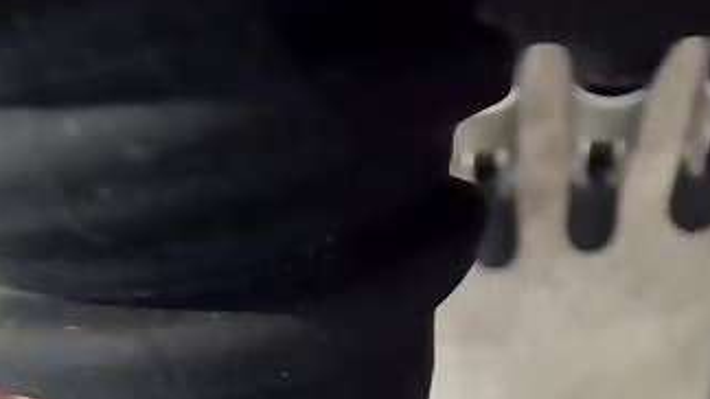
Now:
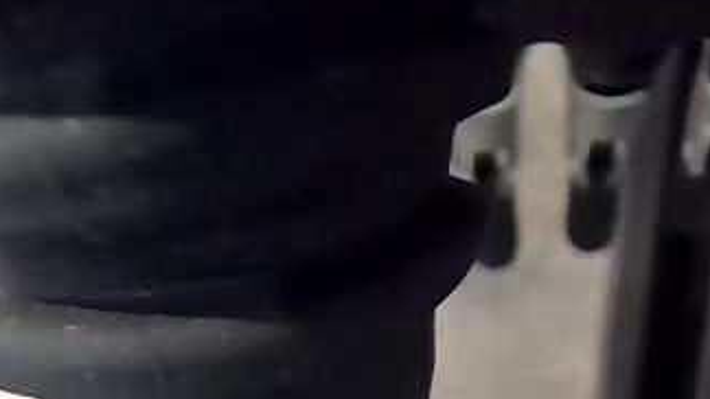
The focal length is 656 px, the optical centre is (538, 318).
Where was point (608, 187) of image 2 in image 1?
on the gripper
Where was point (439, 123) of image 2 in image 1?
on the gripper
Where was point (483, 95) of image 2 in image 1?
on the gripper
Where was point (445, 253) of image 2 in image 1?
on the gripper
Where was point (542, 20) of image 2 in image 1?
on the gripper
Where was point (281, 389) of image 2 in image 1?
on the gripper
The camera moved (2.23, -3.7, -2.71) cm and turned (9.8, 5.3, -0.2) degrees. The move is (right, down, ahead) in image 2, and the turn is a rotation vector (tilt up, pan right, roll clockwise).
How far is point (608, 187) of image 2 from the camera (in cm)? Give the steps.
Same point in image 1: it moves with the camera, so can't triangulate
Depth by eye ~ 16.6 cm
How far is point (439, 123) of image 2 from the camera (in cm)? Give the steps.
Same point in image 1: it moves with the camera, so can't triangulate
Depth by eye ~ 6.2 cm
